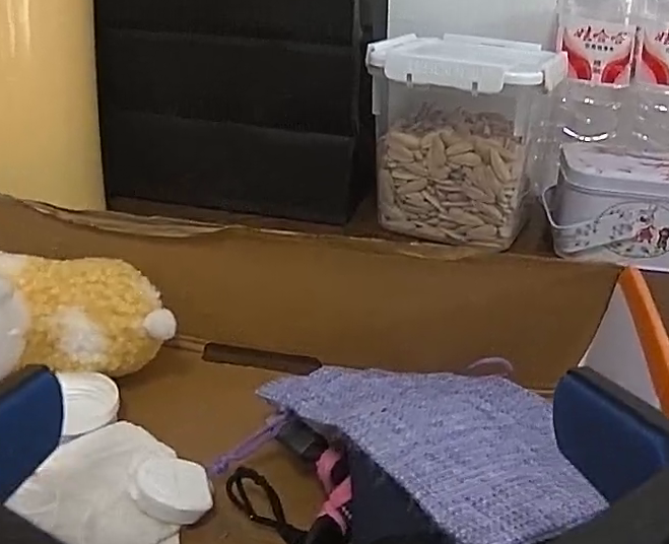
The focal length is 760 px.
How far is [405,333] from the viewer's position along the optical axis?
34.3 centimetres

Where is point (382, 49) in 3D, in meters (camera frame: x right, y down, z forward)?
(0.031, -0.144, 0.475)

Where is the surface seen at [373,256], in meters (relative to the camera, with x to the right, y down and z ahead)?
(0.017, -0.007, 0.331)

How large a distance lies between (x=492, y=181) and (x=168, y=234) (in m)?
0.220

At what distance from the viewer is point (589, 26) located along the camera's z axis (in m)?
0.499

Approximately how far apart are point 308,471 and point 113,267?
124 mm

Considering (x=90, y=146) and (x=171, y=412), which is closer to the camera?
(x=171, y=412)

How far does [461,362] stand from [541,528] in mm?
151

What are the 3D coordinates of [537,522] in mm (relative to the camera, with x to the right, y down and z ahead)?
(56, 70, 196)

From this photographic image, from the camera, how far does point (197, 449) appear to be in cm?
30.0

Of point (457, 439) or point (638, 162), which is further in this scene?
point (638, 162)

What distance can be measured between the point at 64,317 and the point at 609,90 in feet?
1.316

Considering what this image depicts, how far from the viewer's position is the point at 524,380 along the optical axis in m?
0.340

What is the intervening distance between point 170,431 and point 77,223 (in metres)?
0.115

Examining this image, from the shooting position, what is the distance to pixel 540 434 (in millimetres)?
249

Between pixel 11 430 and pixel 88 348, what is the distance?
0.205 m

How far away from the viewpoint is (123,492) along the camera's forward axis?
259mm

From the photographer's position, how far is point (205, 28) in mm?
506

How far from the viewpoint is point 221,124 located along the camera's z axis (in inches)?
20.72

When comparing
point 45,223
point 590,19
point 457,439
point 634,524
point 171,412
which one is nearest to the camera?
point 634,524

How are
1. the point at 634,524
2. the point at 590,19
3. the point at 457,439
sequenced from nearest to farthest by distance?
1. the point at 634,524
2. the point at 457,439
3. the point at 590,19

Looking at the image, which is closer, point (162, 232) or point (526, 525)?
point (526, 525)

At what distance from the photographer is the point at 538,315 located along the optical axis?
1.067ft
